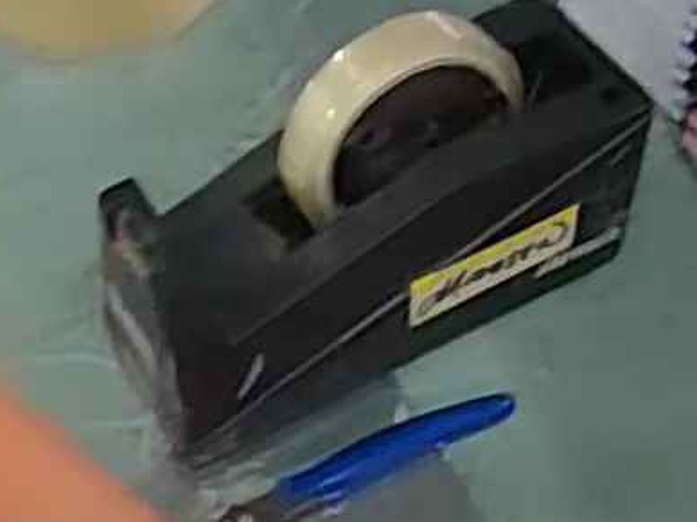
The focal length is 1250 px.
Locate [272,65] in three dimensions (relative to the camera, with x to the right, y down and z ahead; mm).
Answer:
(-35, -91, 576)

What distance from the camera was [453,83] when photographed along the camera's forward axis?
1.416 ft

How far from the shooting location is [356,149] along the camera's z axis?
1.426 feet

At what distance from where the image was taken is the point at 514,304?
505 mm

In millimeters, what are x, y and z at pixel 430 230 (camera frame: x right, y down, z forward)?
(29, -11, 438)

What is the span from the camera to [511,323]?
1.637 feet

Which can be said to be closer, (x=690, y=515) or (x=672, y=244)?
(x=690, y=515)

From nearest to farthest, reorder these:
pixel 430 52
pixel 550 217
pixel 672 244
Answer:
pixel 430 52, pixel 550 217, pixel 672 244

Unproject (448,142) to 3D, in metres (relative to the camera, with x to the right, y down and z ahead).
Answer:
(0.036, -0.043, 0.449)

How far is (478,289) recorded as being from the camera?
0.47 metres

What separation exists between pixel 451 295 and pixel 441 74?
87mm

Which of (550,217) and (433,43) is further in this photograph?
(550,217)

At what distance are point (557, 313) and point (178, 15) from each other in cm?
24.8

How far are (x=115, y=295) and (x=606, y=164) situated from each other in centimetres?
18.8

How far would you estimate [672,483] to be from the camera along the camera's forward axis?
0.45 meters

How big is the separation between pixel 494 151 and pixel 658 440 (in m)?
0.12

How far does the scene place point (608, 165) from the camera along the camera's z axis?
0.47m

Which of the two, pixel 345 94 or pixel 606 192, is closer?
pixel 345 94

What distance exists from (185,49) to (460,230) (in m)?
0.23

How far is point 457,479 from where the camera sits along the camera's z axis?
45.8 centimetres

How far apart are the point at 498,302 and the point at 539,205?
0.06 meters

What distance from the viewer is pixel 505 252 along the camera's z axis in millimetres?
465

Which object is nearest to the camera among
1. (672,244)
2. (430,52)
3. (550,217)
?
(430,52)
